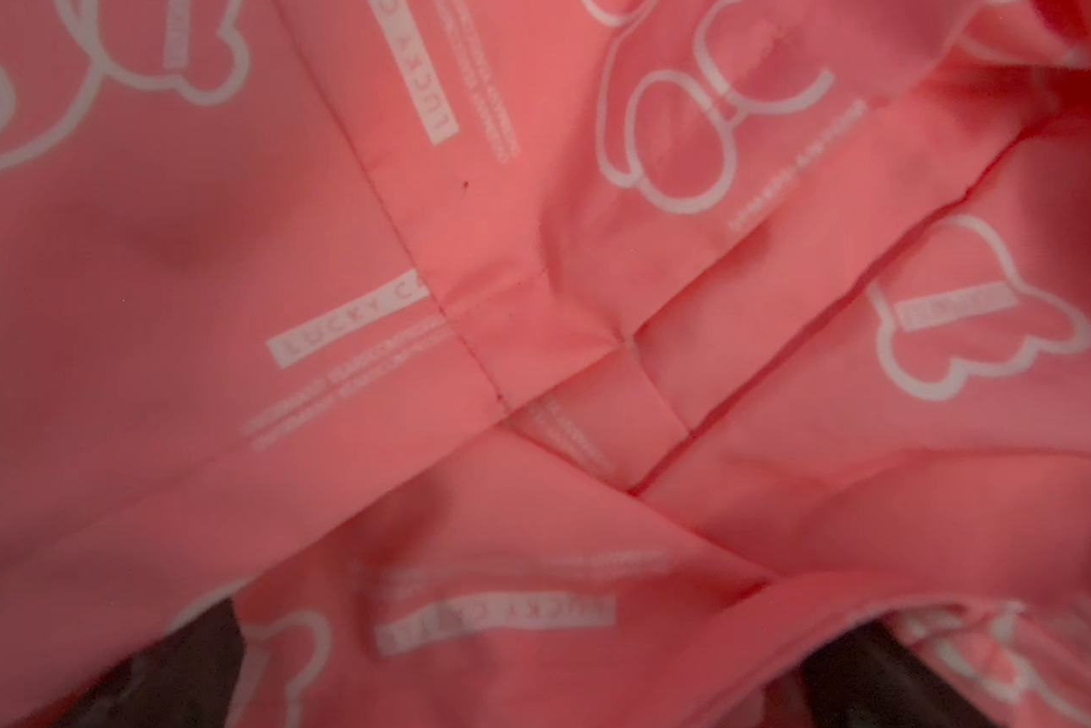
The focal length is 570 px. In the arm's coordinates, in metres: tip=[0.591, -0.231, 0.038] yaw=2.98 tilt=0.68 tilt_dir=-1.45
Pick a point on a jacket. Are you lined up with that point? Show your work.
Jacket: pixel (521, 241)
Spot straight below the gripper: (539, 619)
Gap right in the image ≈ -0.001 m
Gap up in the image ≈ 0.060 m
Image right, in the arm's axes = (cos(yaw), sin(yaw)) = (cos(2.98), sin(2.98)) = (-0.987, 0.161)
Image up, in the arm's axes = (-sin(yaw), cos(yaw)) = (-0.161, -0.987)
Move = gap right × image right + gap up × image up = -0.001 × (-0.987, 0.161) + 0.060 × (-0.161, -0.987) = (-0.009, -0.059) m
Target = tip + move = (0.591, -0.231) + (-0.009, -0.059) = (0.582, -0.290) m
Length of the move = √((-0.009)² + (-0.059)²) = 0.060 m
Lined up (within 0.02 m)? 0.060 ≥ 0.02, so no
